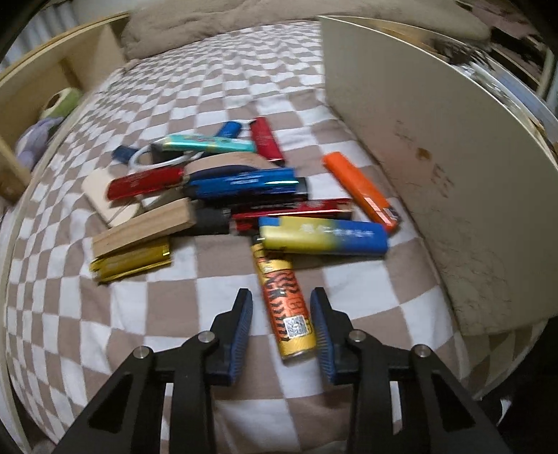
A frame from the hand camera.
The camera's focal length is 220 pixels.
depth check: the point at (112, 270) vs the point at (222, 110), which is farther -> the point at (222, 110)
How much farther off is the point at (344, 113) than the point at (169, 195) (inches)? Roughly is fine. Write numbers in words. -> two inches
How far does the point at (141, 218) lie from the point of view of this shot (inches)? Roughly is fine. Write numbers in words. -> five inches
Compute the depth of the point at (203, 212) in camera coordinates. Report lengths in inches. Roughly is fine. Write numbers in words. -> six inches
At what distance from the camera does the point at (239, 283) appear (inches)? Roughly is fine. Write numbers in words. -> five inches
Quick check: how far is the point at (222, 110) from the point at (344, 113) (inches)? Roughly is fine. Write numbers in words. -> six inches
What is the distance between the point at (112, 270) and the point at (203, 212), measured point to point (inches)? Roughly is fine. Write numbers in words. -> three inches
